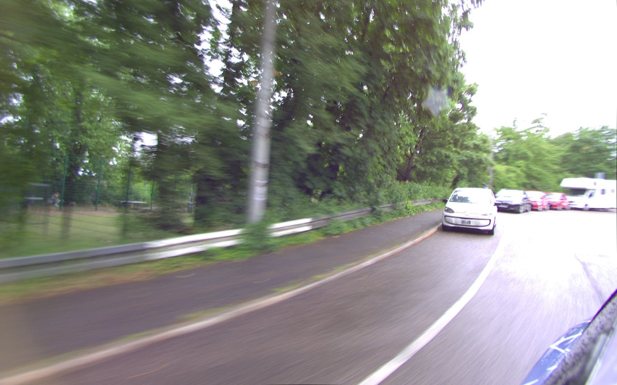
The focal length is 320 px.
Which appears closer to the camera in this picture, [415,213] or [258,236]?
[258,236]

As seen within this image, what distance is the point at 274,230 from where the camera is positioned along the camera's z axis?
7.14 m

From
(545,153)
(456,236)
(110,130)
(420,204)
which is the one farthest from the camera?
(545,153)

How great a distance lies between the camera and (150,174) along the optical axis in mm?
6826

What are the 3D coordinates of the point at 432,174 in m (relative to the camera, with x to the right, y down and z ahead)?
(8.83, -0.94, 21.96)

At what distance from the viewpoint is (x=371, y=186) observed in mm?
13926

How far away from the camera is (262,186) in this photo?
23.1ft

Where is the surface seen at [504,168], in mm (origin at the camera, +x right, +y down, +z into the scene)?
(18517, -1815, 29528)

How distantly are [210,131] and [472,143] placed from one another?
76.5ft

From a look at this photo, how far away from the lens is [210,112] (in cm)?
658

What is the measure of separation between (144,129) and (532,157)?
36915mm

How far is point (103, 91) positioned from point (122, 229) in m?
2.65

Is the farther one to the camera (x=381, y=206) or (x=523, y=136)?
(x=523, y=136)

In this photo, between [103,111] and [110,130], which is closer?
[103,111]

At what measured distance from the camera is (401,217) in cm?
1287

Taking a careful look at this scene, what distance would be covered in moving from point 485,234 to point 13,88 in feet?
43.4

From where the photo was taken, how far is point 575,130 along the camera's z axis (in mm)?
37180

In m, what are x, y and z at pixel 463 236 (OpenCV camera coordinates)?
(4.97, 1.43, 9.94)

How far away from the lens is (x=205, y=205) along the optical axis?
7.94 metres

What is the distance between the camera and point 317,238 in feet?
27.1

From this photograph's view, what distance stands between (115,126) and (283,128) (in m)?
4.00

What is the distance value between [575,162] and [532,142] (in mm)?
12468

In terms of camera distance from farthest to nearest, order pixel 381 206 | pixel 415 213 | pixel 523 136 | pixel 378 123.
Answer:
pixel 523 136, pixel 415 213, pixel 381 206, pixel 378 123
